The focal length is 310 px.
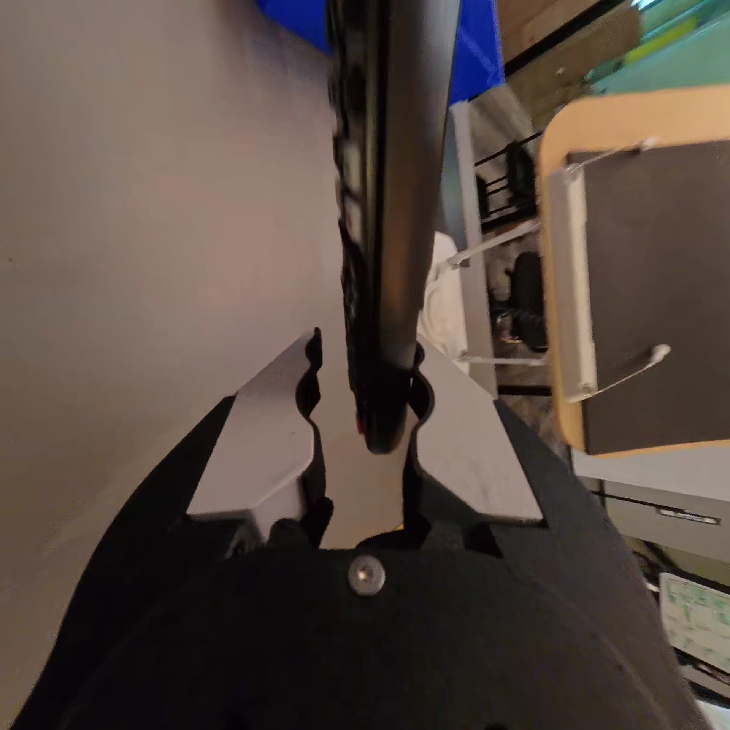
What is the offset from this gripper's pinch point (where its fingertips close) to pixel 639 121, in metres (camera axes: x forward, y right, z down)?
(0.136, 0.258, -0.215)

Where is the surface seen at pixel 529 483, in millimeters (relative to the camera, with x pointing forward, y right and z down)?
(69, 37, 27)

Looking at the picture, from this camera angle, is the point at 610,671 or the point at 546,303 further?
the point at 546,303

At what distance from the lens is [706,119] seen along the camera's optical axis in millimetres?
291

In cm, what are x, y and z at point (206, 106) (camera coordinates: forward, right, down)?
(21.8, -11.3, -18.4)

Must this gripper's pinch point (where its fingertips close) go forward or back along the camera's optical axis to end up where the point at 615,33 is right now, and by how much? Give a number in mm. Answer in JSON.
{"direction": "forward", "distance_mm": 2392}

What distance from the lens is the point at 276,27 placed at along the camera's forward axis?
0.264 metres

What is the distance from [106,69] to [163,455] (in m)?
0.227

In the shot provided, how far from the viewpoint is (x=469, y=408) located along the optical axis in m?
0.089

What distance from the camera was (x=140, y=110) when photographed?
188 millimetres

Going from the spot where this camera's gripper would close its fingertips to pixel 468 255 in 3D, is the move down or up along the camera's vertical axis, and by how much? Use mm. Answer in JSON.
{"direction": "up", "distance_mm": 128}

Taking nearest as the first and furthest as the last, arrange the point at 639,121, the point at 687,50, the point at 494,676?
the point at 494,676 < the point at 639,121 < the point at 687,50

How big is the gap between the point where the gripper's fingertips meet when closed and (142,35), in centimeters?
23.8

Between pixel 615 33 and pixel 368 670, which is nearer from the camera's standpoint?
pixel 368 670

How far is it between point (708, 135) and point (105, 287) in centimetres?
51.9

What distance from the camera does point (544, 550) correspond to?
0.186 ft

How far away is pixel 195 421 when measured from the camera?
203 mm

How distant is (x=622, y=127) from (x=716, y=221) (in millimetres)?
131

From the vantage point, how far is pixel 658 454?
3553 millimetres

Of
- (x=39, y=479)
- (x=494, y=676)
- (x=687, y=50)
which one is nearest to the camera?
(x=494, y=676)

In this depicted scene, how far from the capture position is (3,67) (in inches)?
5.78

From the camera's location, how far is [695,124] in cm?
29.1

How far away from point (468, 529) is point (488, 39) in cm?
54.3

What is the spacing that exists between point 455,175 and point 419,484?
1.914 ft

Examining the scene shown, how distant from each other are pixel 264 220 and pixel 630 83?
5.259 meters

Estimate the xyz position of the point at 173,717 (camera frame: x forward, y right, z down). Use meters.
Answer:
(0.037, -0.023, 0.042)

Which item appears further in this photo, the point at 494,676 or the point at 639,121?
the point at 639,121
